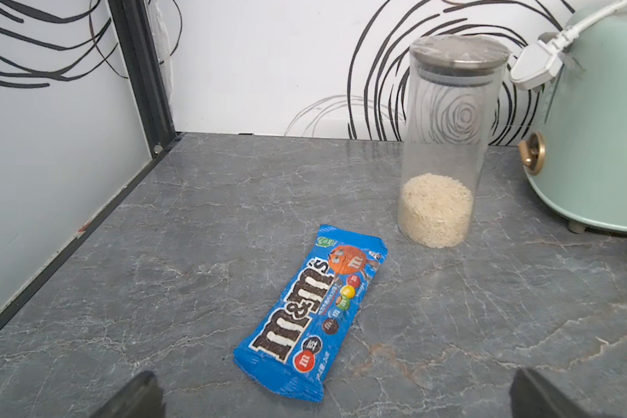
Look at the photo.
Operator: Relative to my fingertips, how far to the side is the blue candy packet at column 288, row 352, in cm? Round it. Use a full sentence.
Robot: The horizontal offset in the image from the tool tip to the blue candy packet is 3 centimeters left.
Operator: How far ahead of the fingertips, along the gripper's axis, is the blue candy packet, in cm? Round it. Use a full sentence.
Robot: The approach-axis offset between the TCP and the blue candy packet is 9 centimeters.
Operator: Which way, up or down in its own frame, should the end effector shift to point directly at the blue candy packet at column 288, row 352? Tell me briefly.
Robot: Move down.
